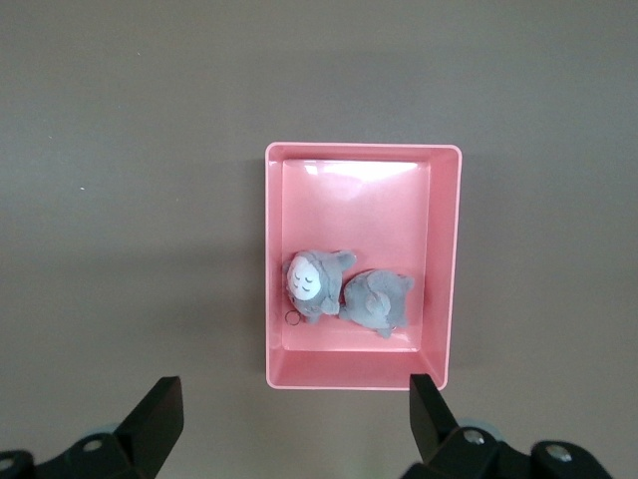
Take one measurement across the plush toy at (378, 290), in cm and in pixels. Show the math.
Real span ≈ 8.1 cm
Opposite edges: (370, 327), (383, 271)
Span in the image = √((383 − 370)² + (327 − 271)²) = 57 px
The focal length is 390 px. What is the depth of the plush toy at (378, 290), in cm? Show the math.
Depth = focal length × real span ÷ span in the image = 390 × 8.1 ÷ 57 = 55.4 cm
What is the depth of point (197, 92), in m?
0.557
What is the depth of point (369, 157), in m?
0.540
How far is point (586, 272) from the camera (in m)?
0.591
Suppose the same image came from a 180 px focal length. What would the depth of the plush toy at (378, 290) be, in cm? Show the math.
Depth = focal length × real span ÷ span in the image = 180 × 8.1 ÷ 57 = 25.6 cm
